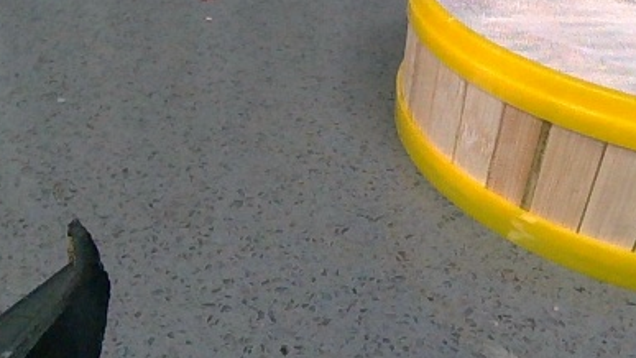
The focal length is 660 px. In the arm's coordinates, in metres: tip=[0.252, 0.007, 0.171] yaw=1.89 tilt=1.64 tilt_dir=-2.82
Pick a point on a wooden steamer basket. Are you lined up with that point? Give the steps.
Wooden steamer basket: at (589, 173)
Where the gripper would land if it went straight down: below the picture
Offset right in the picture ≈ 0.078 m
Offset up in the picture ≈ 0.099 m
Picture right, in the arm's axes = (cos(yaw), sin(yaw)) = (cos(1.89), sin(1.89)) = (-0.314, 0.949)
Picture up, in the arm's axes = (-sin(yaw), cos(yaw)) = (-0.949, -0.314)
Move = offset right · picture right + offset up · picture up = 0.078 · (-0.314, 0.949) + 0.099 · (-0.949, -0.314) = (-0.118, 0.043) m
Goal = tip + move = (0.252, 0.007) + (-0.118, 0.043) = (0.134, 0.050) m
Distance to move = √((-0.118)² + 0.043²) = 0.126 m
Lined up (within 0.02 m)? 0.126 ≥ 0.02, so no
